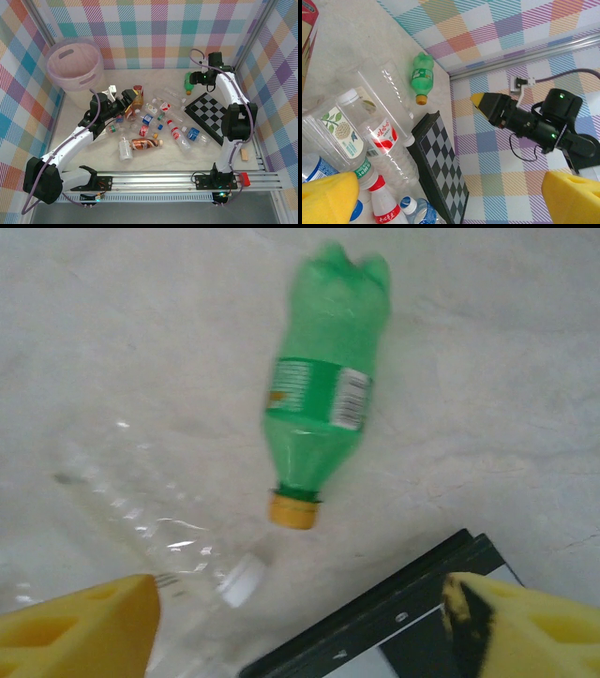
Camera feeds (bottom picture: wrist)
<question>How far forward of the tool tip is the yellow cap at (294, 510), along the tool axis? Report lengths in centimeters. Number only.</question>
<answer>9.9</answer>
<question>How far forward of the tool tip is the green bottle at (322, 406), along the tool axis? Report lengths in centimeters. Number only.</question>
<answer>11.1</answer>
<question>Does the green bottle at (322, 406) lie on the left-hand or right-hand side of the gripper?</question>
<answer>right</answer>
